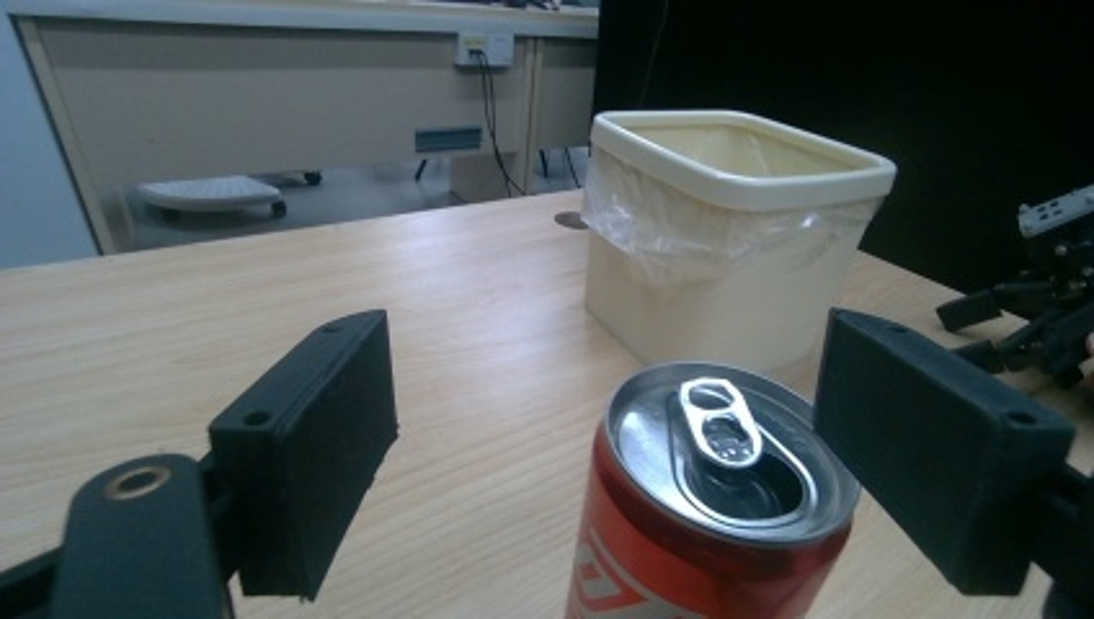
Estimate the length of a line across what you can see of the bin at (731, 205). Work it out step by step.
Real size: about 16.9 cm
Edges: (594, 230), (854, 248)
Apparent size = sqrt((854 - 594)^2 + (248 - 230)^2) = 261 px
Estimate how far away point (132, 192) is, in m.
1.91
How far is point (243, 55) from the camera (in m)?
1.31
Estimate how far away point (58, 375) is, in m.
0.34
